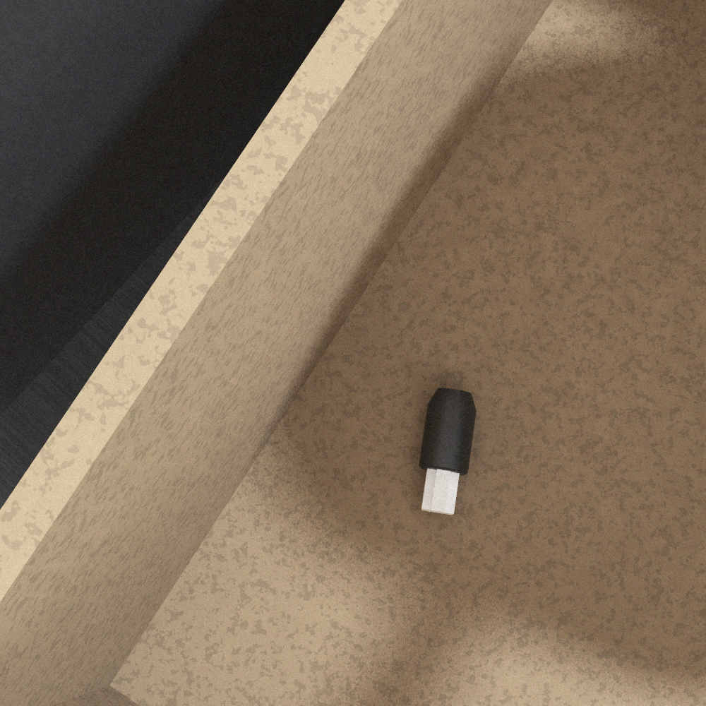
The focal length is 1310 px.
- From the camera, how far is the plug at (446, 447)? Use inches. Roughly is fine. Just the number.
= 18
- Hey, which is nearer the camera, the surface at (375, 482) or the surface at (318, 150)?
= surface at (318, 150)
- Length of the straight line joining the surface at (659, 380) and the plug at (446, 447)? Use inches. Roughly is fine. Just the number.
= 3
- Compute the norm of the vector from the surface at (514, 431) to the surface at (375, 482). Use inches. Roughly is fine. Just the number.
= 2
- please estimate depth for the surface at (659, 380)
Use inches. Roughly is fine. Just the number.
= 19
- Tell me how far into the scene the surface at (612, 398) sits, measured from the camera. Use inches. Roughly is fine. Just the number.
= 19
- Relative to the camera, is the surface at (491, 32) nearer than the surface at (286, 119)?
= No.
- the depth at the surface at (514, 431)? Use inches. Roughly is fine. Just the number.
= 19
